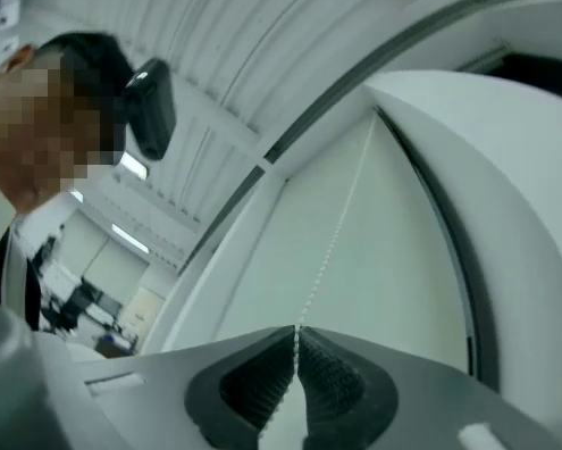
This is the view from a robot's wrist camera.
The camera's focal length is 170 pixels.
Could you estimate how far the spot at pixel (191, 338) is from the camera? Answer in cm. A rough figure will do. Roughly 51 centimeters.
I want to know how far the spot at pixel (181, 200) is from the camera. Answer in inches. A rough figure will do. It's 91 inches away.
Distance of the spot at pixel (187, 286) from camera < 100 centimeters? no
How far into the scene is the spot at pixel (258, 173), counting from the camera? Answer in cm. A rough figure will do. 144 centimeters from the camera.
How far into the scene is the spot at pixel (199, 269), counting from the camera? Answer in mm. The depth is 2165 millimeters.
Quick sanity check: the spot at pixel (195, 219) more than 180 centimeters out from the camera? yes
